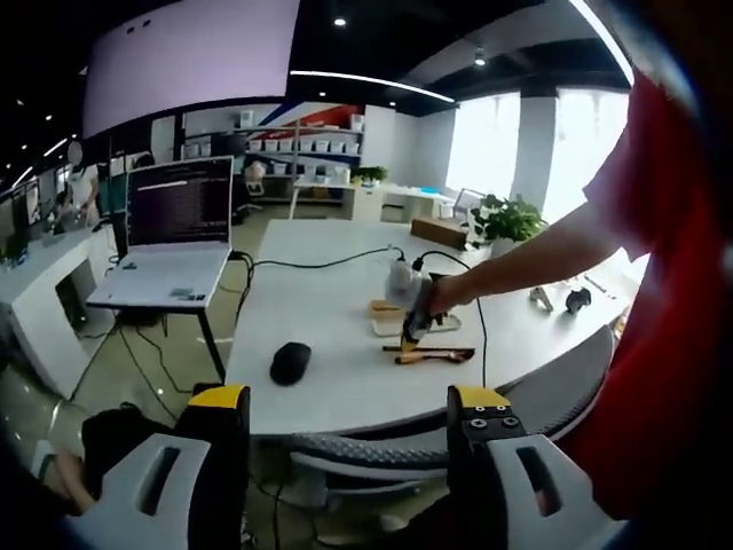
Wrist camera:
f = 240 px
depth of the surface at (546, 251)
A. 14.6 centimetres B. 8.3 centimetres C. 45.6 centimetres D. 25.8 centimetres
D. 25.8 centimetres
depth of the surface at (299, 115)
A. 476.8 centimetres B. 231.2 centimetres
A. 476.8 centimetres
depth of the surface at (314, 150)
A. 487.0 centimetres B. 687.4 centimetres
A. 487.0 centimetres
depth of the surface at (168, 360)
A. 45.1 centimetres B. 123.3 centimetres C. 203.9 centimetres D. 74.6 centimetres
B. 123.3 centimetres
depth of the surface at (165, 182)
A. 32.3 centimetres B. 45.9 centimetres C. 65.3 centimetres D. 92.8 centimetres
B. 45.9 centimetres
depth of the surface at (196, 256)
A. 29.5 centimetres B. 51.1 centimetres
B. 51.1 centimetres
